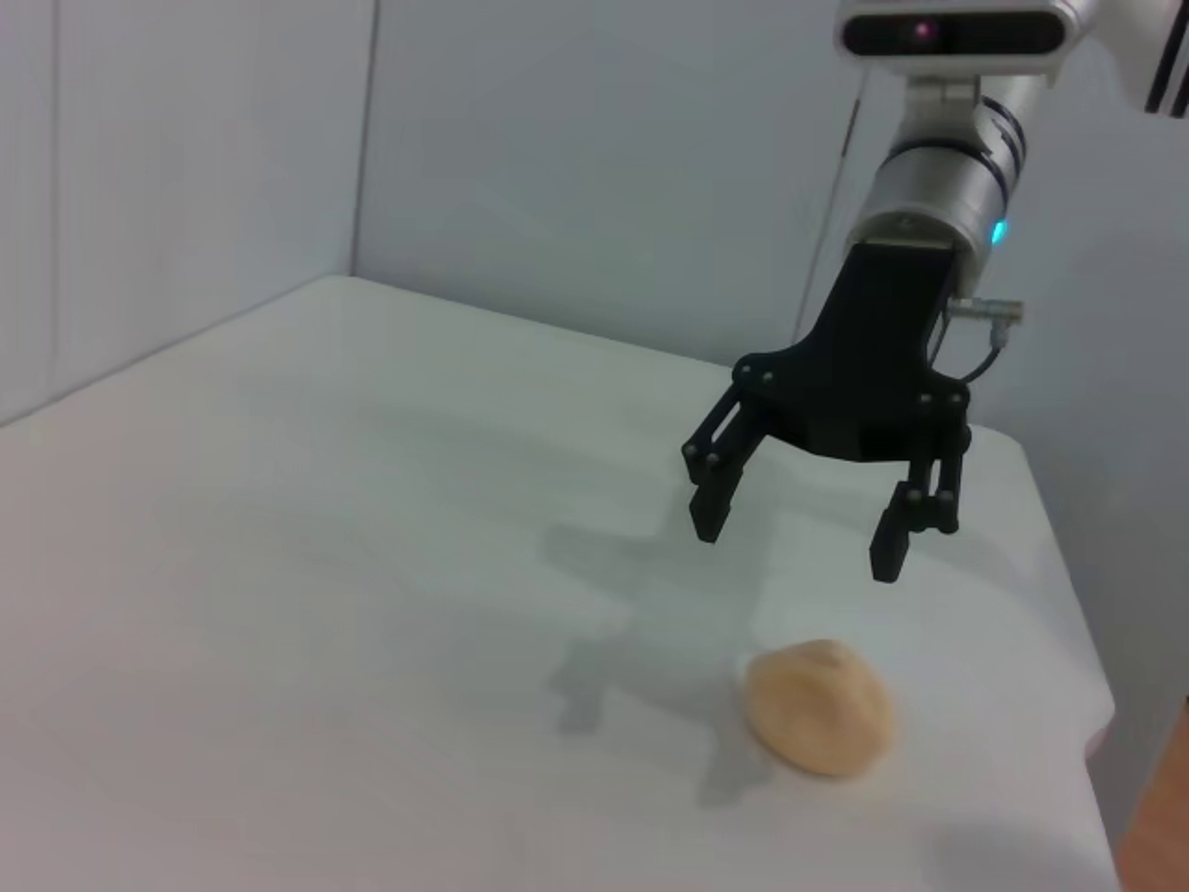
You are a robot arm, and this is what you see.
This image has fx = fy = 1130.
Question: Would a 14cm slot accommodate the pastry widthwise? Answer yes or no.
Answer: yes

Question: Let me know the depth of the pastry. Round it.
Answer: 46cm

